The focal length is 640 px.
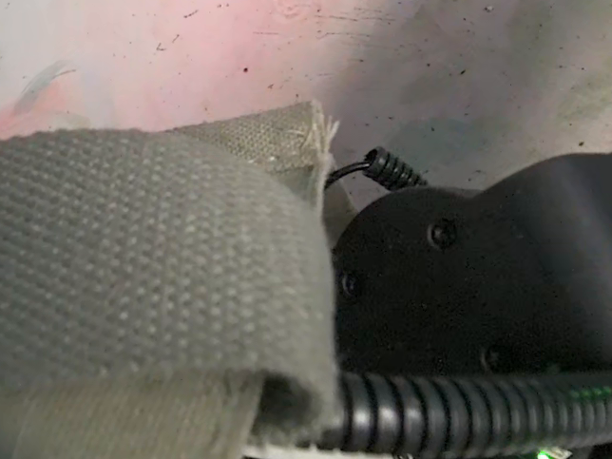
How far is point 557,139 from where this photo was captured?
1.311 ft

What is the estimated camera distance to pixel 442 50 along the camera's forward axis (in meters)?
0.416

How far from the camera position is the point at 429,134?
40.2cm

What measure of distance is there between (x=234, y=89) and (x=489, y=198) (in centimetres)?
29.2

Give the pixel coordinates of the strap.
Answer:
(4, 277)

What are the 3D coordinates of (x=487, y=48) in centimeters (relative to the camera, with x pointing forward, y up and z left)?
(41.5, 9.9, -9.9)

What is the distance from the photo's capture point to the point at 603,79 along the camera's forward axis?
406 mm

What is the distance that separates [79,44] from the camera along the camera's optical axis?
432 millimetres

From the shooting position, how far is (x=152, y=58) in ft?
1.398

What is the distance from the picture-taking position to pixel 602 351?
0.136 metres

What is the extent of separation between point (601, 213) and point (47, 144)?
0.366 ft

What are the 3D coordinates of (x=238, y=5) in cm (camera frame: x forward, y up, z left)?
(43.2, 14.2, 4.8)

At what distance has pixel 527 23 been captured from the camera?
418 mm
